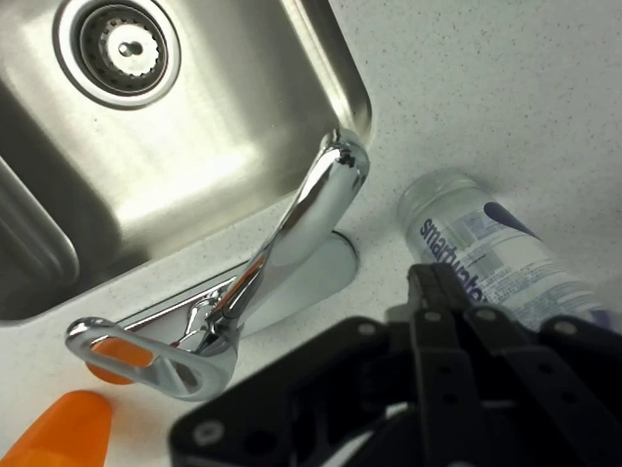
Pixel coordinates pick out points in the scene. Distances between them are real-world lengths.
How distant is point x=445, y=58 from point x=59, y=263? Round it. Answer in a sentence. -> Measured point to point, point x=59, y=263 and point x=445, y=58 are 45 centimeters apart.
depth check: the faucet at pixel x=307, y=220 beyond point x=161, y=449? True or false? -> True
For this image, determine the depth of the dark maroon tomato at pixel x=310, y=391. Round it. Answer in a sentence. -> I don't see any dark maroon tomato in this image.
